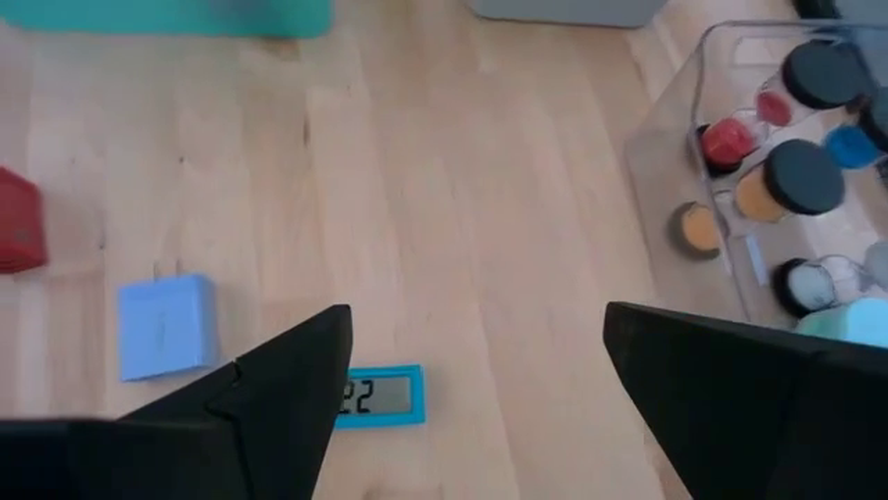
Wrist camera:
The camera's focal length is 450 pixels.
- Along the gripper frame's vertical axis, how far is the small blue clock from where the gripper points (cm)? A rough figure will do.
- Down by 13 cm
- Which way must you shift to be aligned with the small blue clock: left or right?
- Left
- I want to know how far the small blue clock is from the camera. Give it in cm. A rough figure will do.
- 28 cm
